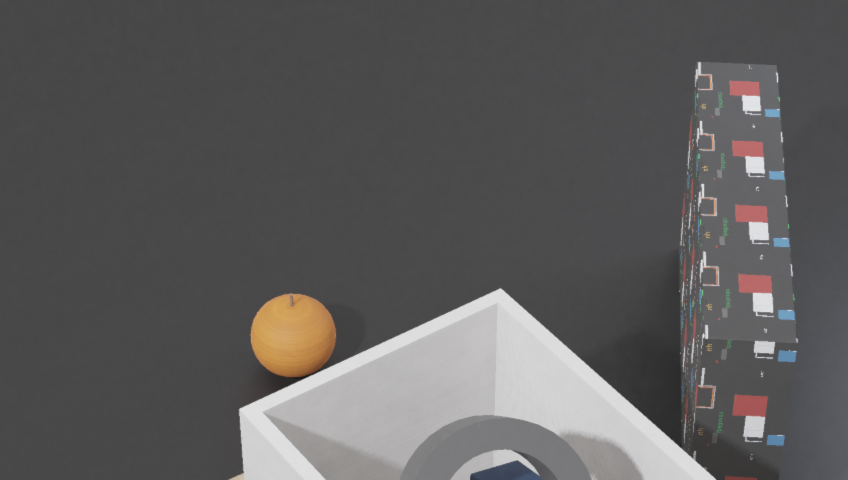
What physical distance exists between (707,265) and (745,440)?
0.385ft

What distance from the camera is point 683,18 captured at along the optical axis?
6.632 ft

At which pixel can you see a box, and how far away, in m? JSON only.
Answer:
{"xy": [736, 276], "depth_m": 1.461}

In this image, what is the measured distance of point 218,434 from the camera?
1603mm

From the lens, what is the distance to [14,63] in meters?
1.967

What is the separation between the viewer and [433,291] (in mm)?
1726

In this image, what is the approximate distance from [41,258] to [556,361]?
51.7 centimetres

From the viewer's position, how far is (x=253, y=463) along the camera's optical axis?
1390 millimetres

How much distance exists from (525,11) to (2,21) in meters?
0.473

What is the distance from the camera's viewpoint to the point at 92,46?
78.26 inches

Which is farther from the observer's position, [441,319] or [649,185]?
[649,185]

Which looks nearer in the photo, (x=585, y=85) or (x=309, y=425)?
(x=309, y=425)

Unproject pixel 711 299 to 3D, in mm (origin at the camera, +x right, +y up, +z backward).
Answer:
(185, -38, -1443)

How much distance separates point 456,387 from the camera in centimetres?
147.6

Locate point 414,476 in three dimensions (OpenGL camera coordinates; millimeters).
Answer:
(-5, -137, -1296)

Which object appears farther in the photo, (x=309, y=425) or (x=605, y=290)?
(x=605, y=290)

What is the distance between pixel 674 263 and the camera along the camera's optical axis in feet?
5.746

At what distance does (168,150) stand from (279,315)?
301 mm
